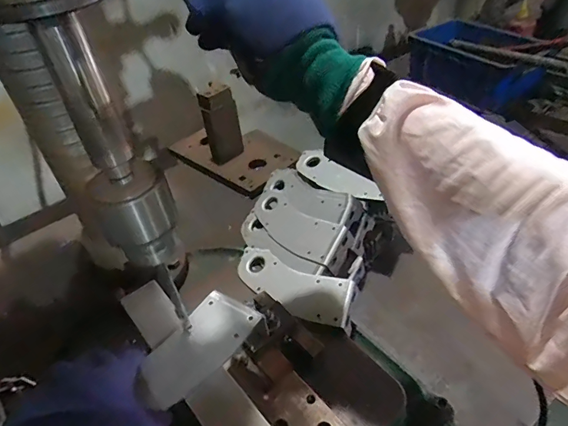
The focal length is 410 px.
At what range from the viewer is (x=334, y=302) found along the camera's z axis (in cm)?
50.5

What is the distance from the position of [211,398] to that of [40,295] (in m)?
0.495

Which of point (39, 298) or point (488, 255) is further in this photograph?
point (39, 298)

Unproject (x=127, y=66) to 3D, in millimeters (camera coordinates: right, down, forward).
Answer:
(-435, -406, 1148)

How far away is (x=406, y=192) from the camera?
0.284 m

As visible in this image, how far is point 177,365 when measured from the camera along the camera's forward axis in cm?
35.6

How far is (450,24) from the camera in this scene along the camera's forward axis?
1126 mm

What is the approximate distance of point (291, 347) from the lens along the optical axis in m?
0.467

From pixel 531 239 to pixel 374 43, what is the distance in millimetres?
1771

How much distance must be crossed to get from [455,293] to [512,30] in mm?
1059

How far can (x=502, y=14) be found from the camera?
45.69 inches

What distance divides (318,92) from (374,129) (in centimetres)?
5.0

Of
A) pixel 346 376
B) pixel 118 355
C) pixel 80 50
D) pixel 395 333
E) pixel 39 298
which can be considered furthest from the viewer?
pixel 39 298

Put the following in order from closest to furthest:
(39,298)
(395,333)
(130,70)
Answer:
(395,333) < (39,298) < (130,70)

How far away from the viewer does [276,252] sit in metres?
0.587

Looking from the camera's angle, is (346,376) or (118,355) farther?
(346,376)

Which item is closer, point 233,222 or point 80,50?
point 80,50

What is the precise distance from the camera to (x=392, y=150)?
28.0cm

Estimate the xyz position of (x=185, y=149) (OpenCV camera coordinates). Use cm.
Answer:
(-23.2, -14.9, 97.1)

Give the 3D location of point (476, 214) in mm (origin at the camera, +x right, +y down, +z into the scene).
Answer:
(119, 1, 255)

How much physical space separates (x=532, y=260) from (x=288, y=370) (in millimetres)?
279

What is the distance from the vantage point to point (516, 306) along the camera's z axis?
10.06 inches

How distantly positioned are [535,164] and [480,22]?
1.083m
